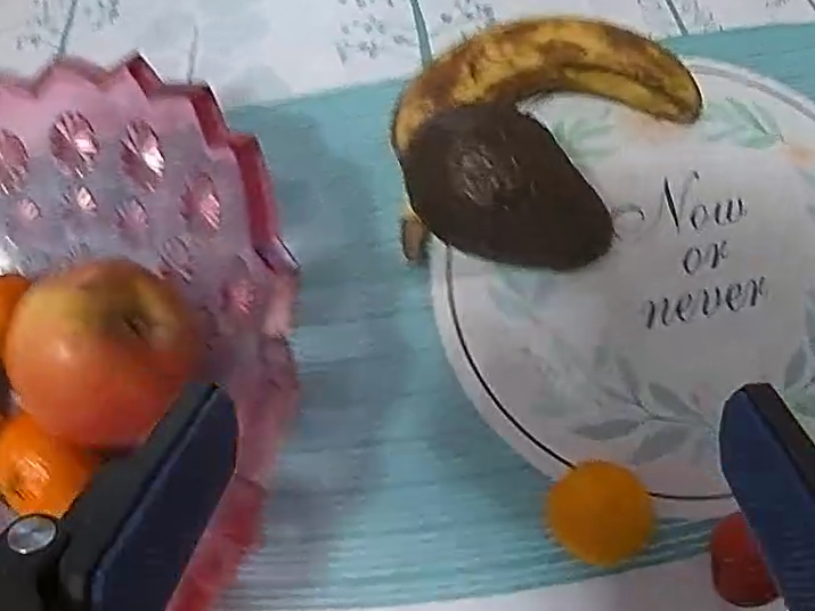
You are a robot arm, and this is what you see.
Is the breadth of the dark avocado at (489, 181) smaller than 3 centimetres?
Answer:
No.
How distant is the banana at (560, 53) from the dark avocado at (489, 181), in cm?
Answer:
8.6 centimetres.
